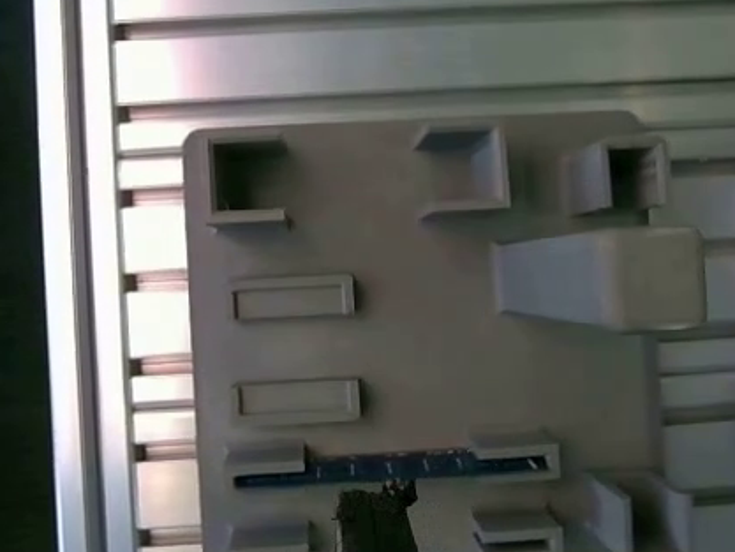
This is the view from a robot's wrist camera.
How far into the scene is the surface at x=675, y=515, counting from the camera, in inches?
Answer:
12.0 in.
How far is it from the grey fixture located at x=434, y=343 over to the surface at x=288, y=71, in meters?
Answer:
0.145 m.
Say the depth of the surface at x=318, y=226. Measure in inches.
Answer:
12.7 in.
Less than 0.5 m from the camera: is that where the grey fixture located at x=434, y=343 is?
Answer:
Yes.
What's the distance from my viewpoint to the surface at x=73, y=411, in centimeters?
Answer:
32.0 cm.
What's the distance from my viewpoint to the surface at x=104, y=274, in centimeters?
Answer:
32.1 cm.
